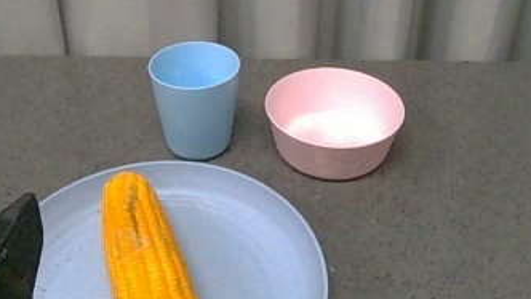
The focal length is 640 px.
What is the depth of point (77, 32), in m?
0.727
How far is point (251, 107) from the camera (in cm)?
63.4
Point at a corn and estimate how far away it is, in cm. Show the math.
Position in the image: (154, 298)
Edge pixels: (110, 282), (185, 264)
Apparent size = sqrt((185 - 110)^2 + (282 - 264)^2) = 77 px
Physical size ≈ 4.7 cm
Distance from the camera = focal length * physical size / apparent size = 640 * 4.7 / 77 = 39.1 cm
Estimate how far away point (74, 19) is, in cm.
71.9
